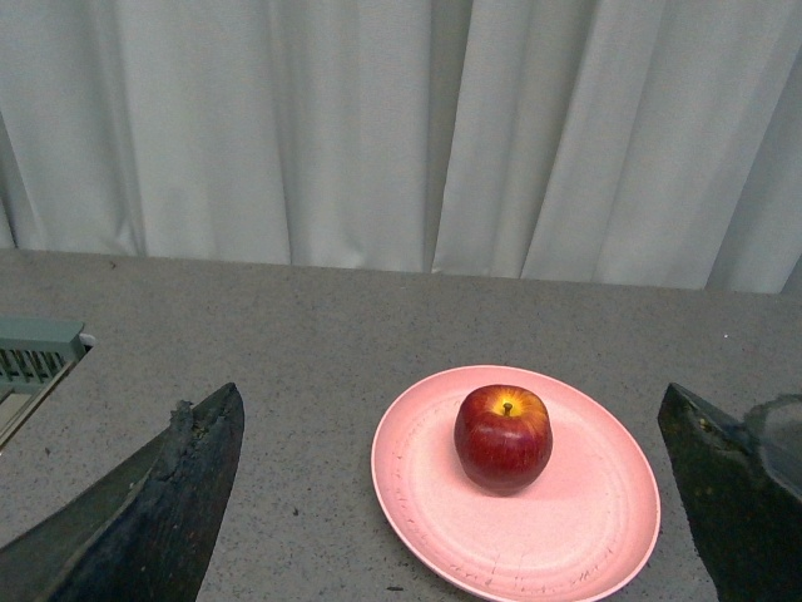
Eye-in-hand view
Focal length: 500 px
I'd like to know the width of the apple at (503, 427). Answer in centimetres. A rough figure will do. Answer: ~7 centimetres
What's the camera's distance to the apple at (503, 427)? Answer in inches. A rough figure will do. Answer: ~14 inches
